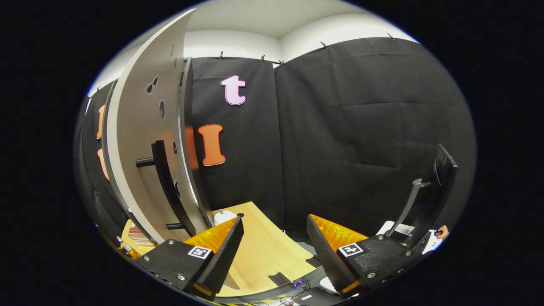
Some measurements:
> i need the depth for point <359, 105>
about 613 mm
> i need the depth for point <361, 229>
about 608 mm
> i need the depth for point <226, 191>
about 1055 mm
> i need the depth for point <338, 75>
about 680 mm
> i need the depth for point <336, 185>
about 810 mm
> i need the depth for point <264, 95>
about 1153 mm
